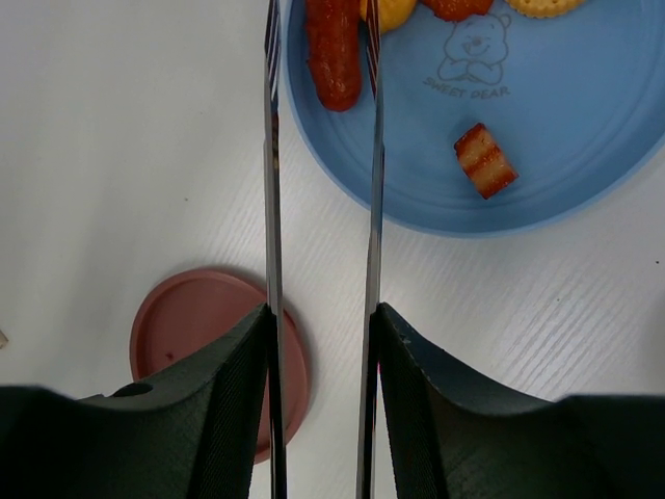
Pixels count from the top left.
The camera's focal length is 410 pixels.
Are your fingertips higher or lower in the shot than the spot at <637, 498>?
higher
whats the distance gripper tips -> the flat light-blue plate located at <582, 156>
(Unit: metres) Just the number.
0.161
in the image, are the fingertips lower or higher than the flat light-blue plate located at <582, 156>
lower
